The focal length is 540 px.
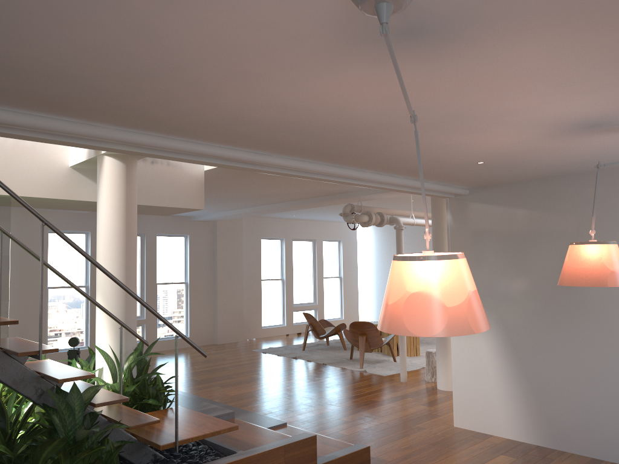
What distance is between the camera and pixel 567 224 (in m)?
4.59

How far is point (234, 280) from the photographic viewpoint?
1184 cm

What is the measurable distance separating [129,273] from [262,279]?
325 inches

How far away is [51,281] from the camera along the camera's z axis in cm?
943

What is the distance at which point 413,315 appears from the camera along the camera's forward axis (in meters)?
1.61

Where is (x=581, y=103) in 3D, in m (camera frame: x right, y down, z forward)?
(1.29, -0.61, 2.54)

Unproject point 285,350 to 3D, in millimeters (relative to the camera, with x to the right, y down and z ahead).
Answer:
(-473, 2283, 10358)

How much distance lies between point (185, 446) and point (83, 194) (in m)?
2.61

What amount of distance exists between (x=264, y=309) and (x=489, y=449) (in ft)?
27.6

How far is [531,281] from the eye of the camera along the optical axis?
479cm

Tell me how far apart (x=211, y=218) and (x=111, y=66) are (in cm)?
890

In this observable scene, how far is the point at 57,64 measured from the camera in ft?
6.40

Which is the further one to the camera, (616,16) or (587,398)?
(587,398)

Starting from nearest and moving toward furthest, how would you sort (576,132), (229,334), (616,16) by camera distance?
(616,16) < (576,132) < (229,334)

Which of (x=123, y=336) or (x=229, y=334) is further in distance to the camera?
(x=229, y=334)

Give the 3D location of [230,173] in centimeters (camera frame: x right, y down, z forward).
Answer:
(-92, -68, 625)

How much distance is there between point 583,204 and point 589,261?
1948mm

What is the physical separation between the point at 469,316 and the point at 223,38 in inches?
46.4

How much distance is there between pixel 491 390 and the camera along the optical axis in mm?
5037

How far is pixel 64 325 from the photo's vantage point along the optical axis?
9493 millimetres

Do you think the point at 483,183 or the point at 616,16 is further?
the point at 483,183

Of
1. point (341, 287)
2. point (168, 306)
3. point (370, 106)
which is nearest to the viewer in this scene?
point (370, 106)

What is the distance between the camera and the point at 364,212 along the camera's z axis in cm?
742
